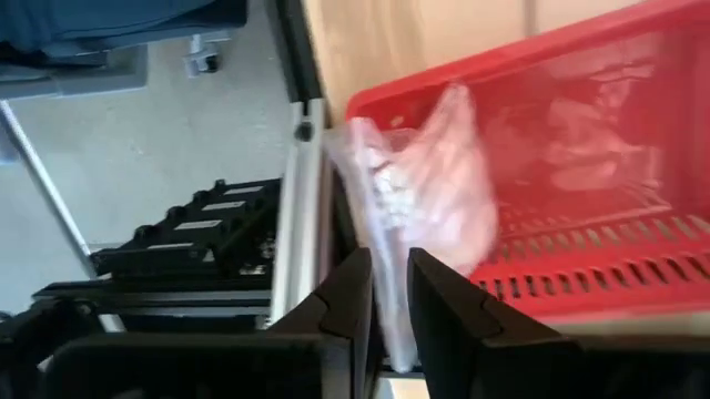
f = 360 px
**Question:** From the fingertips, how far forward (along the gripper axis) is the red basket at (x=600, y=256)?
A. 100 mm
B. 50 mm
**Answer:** B

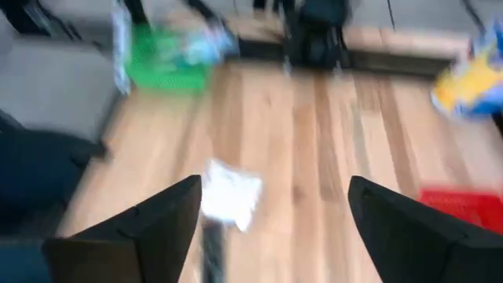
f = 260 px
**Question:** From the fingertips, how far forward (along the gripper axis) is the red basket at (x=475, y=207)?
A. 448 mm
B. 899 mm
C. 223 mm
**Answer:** C

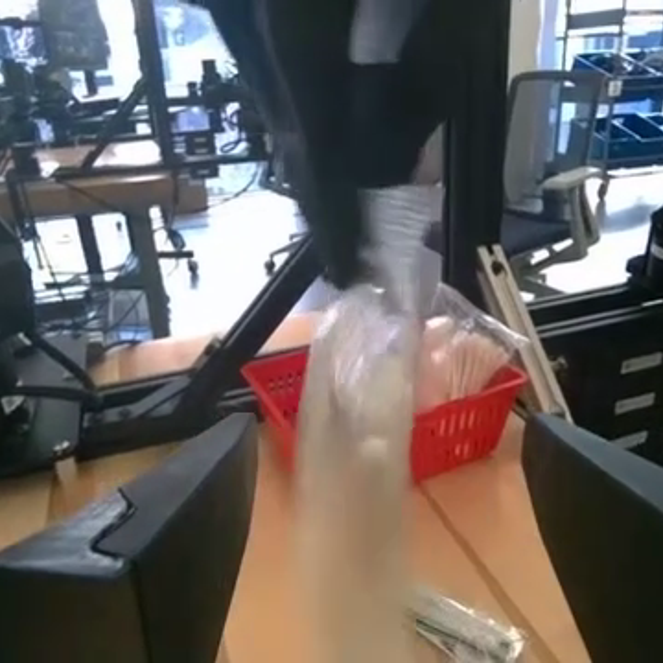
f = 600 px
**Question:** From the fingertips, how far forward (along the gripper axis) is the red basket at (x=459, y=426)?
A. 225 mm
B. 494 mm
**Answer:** A

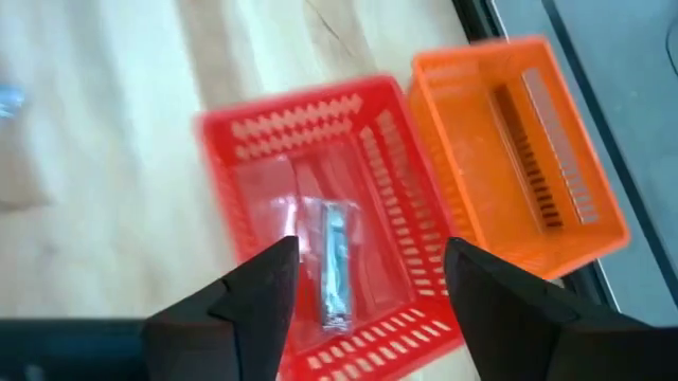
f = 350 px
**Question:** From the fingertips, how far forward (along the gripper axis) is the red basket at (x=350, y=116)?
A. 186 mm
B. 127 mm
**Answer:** B

